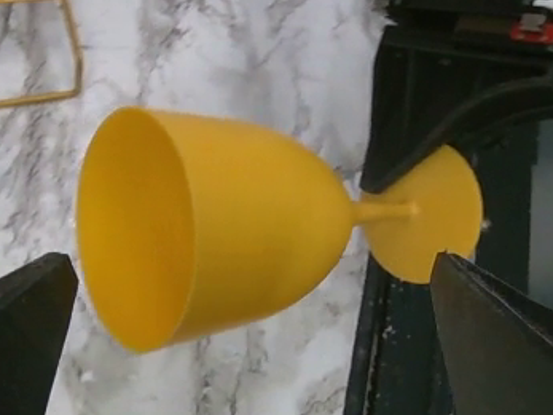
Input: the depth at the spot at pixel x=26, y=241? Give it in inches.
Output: 16.2 in
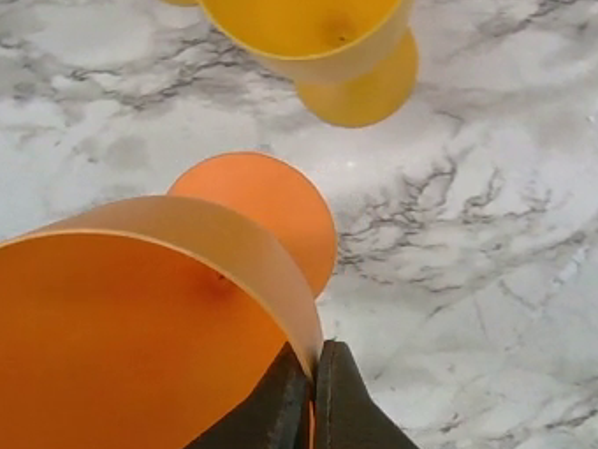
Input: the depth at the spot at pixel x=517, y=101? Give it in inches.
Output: 15.3 in
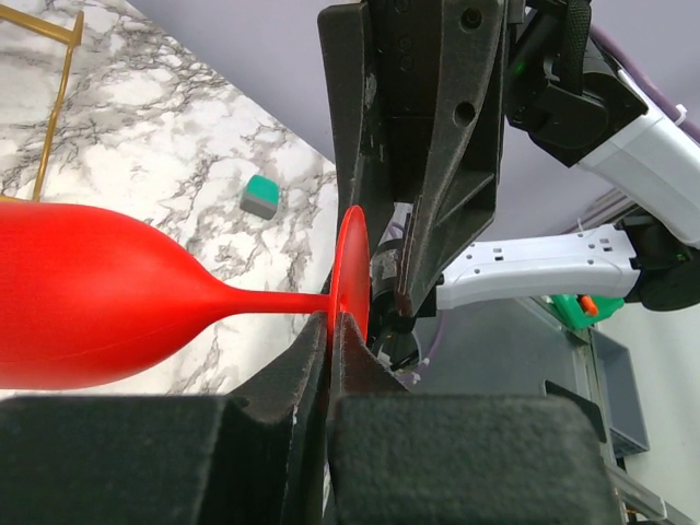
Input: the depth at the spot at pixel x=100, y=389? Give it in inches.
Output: 13.9 in
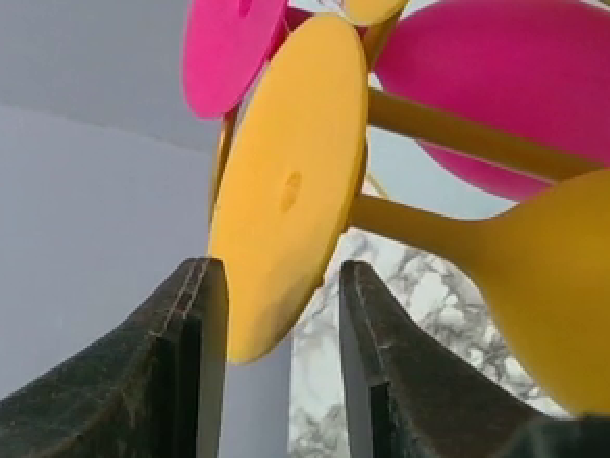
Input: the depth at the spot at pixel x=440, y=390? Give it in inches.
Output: 3.4 in
